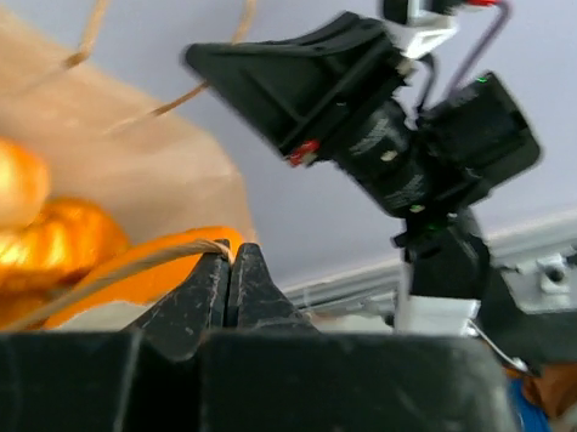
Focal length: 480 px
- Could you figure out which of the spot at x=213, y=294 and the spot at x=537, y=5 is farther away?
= spot at x=537, y=5
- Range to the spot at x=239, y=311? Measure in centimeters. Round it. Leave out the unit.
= 9
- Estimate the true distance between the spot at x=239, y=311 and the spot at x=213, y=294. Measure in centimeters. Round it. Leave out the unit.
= 1
